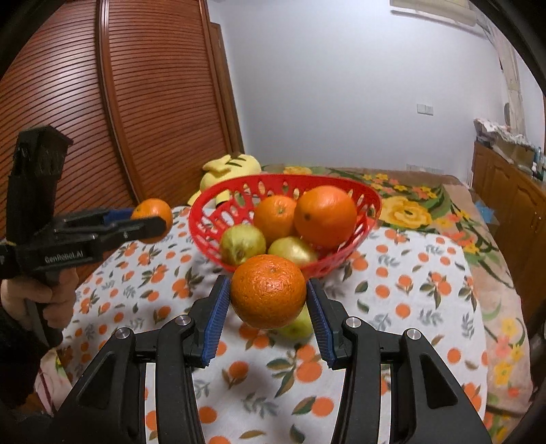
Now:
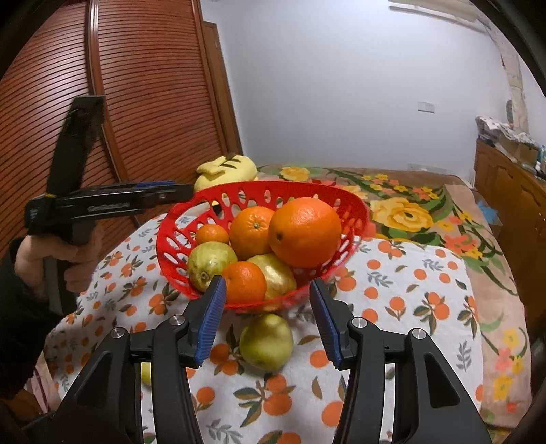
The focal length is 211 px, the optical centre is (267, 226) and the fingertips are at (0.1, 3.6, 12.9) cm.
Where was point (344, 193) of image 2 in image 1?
[356, 185]
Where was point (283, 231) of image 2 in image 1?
[310, 212]
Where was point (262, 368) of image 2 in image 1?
[293, 337]
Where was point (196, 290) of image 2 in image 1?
[232, 266]
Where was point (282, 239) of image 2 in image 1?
[309, 220]
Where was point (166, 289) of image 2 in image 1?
[189, 274]
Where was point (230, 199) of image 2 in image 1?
[251, 190]
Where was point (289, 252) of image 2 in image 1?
[315, 231]
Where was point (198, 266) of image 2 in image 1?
[233, 244]
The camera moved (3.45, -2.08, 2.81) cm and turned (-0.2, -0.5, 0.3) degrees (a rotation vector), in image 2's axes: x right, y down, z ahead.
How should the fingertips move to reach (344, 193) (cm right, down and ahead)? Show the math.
In image 1: (356, 185)
Lens distortion: too large to triangulate
Depth by eye ≈ 25.4 cm
Right of the camera ≈ 9.8 cm
Down from the camera ≈ -4.2 cm
From the fingertips = (right, down, depth) - fingertips = (9.8, -4.2, 25.4) - (0.1, 3.6, 12.9) = (9.7, -7.8, 12.5) cm
If I closed now, would that point be between the fingertips? no
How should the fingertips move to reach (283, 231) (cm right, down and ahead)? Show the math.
In image 1: (310, 212)
Lens distortion: small
Without the rotation = (310, 212) rotated by (0.2, 0.5, -0.3) degrees = (312, 211)
Disparity in x = 312 - 283 = 29 px
Pixels from centre = 312 - 267 = 45 px
Depth = (focal length * move right - pixels from centre * move ahead) / disparity = (211 * 3.45 - 45 * 2.81) / 29 = (727.95 - 126.45) / 29 = 601.5 / 29 = 20.7 cm
Right of the camera = (x - centre x) * depth / focal length = (283 - 267) * 20.7 / 211 = 1.6 cm
Down from the camera = (y - centre y) * depth / focal length = (231 - 226) * 20.7 / 211 = 0.5 cm
From the fingertips = (right, down, depth) - fingertips = (1.6, 0.5, 20.7) - (0.1, 3.6, 12.9) = (1.5, -3.1, 7.8) cm
If I closed now, would that point be between the fingertips? no
